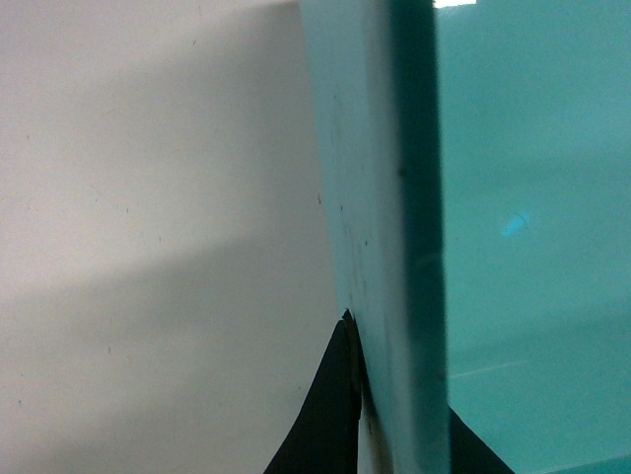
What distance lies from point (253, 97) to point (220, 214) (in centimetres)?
4.5

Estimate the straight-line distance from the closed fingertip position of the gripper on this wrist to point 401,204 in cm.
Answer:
6.0

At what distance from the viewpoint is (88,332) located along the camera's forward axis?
0.500 ft

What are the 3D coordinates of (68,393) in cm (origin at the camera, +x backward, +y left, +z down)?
(-15.6, 10.1, 5.8)

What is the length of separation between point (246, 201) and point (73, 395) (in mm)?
103

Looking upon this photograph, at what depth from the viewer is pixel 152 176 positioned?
0.147 m

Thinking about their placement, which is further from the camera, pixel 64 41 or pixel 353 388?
pixel 64 41

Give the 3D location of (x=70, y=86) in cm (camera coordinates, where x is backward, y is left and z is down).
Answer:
(-14.0, 9.0, -5.6)

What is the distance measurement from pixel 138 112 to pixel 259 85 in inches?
1.76

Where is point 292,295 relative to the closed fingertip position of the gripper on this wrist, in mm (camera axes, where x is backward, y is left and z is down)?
(-57, 22, -3)

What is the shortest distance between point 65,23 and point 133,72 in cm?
2.6

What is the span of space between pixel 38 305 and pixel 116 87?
0.086 m

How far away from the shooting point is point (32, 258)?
0.146m

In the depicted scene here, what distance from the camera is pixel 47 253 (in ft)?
0.481

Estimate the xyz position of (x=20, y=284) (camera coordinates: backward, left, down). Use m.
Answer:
(-0.147, 0.113, 0.014)

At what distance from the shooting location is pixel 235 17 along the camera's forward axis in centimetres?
14.2

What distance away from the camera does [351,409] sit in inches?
2.79

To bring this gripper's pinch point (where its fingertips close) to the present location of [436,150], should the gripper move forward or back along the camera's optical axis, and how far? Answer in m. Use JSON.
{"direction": "back", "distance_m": 0.054}

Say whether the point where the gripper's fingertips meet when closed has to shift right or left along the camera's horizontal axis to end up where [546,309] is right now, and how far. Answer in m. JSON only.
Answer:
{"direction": "right", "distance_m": 0.078}

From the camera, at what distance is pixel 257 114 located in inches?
5.82

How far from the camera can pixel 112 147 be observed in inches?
5.68

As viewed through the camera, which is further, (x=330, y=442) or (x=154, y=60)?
(x=154, y=60)

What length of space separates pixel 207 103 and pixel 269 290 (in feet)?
0.242

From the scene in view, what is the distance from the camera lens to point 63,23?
13.7 cm

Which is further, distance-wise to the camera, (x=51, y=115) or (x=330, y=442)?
(x=51, y=115)
